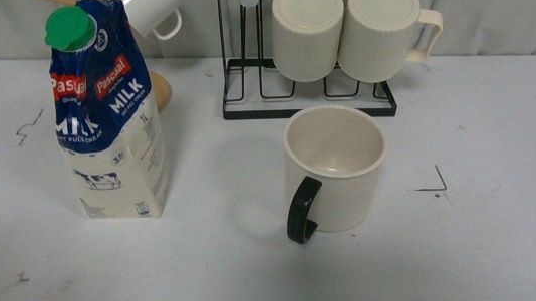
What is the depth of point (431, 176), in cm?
45.4
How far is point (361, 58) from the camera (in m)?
0.445
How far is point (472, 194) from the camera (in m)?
0.430
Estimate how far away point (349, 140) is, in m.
0.397
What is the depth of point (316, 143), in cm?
40.6
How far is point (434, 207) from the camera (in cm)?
41.3
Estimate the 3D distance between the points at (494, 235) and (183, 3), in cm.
42.9
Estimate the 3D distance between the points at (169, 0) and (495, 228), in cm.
43.8
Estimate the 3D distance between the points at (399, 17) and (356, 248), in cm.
24.3
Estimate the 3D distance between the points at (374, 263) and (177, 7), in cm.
36.4
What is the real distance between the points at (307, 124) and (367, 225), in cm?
11.6
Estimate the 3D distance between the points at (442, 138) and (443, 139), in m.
0.003
